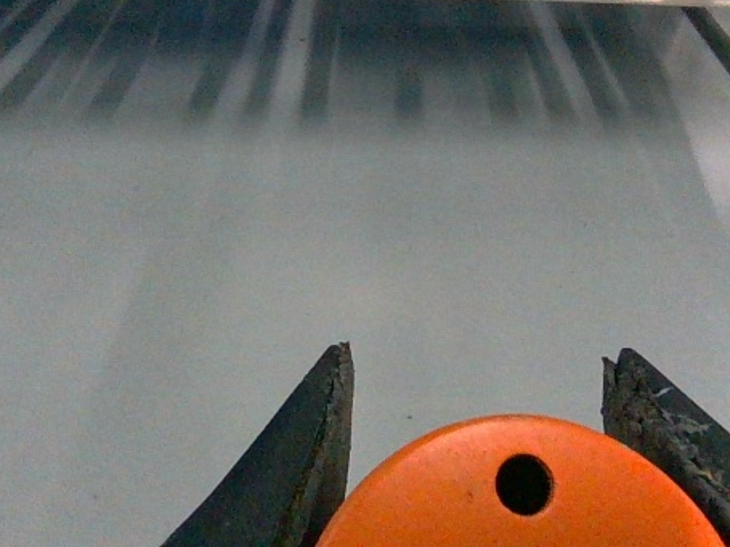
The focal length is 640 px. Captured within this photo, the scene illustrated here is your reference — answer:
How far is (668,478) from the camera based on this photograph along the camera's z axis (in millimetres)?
68

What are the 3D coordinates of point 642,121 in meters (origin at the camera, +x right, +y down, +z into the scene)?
(0.499, -0.275, 1.128)

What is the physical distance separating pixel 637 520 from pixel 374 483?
27mm

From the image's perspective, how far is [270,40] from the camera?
126.6 cm

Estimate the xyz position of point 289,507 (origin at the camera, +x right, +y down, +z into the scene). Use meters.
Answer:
(-0.008, 0.024, 0.067)

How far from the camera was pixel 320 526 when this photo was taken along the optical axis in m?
0.07

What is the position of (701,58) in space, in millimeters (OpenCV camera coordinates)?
(714, -456, 1315)

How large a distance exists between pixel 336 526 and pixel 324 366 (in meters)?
0.03

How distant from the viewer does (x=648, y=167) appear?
106.3 cm

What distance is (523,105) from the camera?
3.904 feet

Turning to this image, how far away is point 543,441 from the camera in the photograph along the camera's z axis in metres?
0.07

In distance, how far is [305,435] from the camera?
78mm

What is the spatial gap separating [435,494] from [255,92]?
1.25 meters

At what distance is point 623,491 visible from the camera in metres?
0.07

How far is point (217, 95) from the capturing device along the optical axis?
123.0 centimetres
